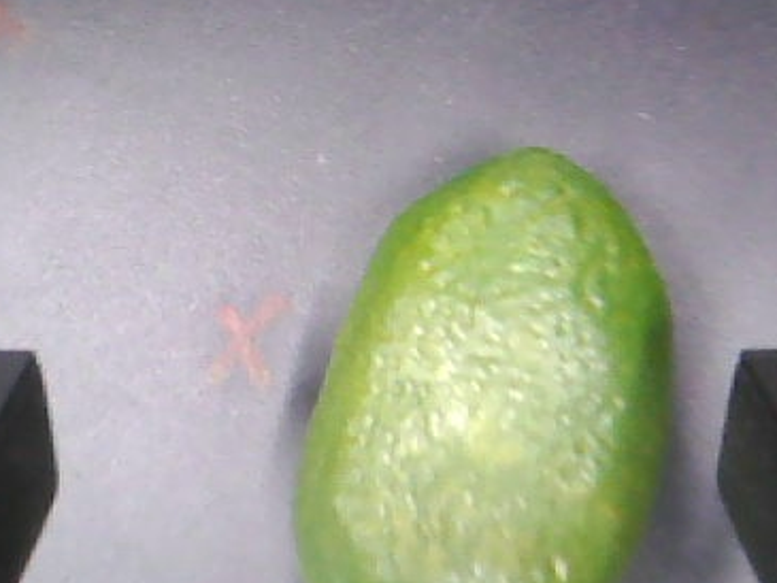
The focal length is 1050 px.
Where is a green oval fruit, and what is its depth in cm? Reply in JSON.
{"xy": [492, 413], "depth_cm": 15.9}
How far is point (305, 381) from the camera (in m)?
0.207
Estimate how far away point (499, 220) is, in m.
0.168
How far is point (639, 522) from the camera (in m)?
0.163
